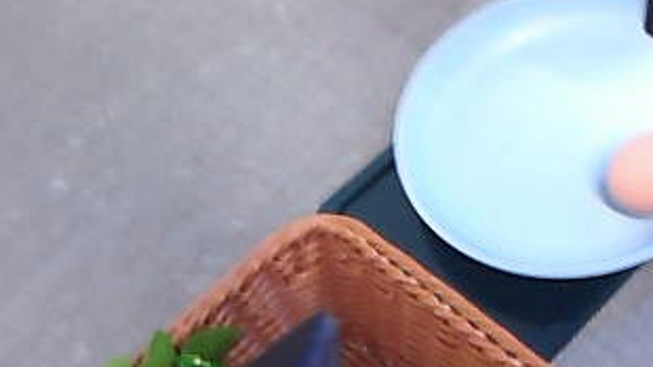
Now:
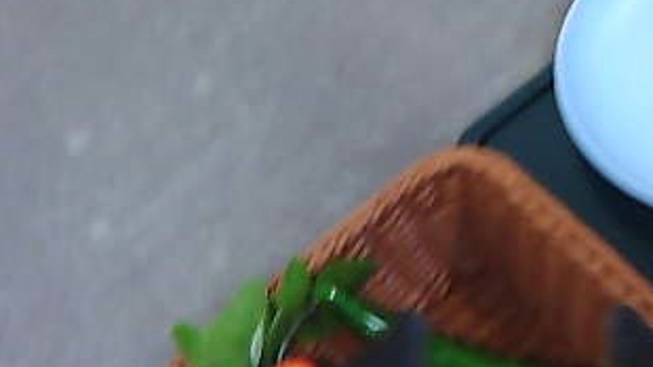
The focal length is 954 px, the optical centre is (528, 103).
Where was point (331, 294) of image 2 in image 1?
[196, 363]
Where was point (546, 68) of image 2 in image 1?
[395, 141]
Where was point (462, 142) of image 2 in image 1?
[319, 215]
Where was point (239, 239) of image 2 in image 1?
[102, 328]
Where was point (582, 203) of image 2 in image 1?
[433, 261]
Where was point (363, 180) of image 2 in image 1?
[224, 259]
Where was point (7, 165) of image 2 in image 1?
out of view
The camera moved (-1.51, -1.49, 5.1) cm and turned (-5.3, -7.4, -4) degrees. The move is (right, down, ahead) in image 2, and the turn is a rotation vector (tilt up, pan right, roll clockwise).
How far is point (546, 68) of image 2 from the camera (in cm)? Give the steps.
In image 1: (395, 141)
Lens distortion: small
Without the rotation = (395, 141) rotated by (5.3, 7.4, 4) degrees = (520, 48)
Shift in x = 520 - 546 = -26 px
Pixels from centre = 520 - 528 = -8 px
Depth = (focal length * move right - pixels from centre * move ahead) / shift = (954 * (-1.51) - (-8) * 5.1) / (-26) = (-1440.54 - (-40.8)) / (-26) = -1399.74 / (-26) = 53.8 cm
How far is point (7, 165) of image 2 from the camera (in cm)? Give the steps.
In image 1: out of view, so can't triangulate
Depth by eye: about 59.7 cm
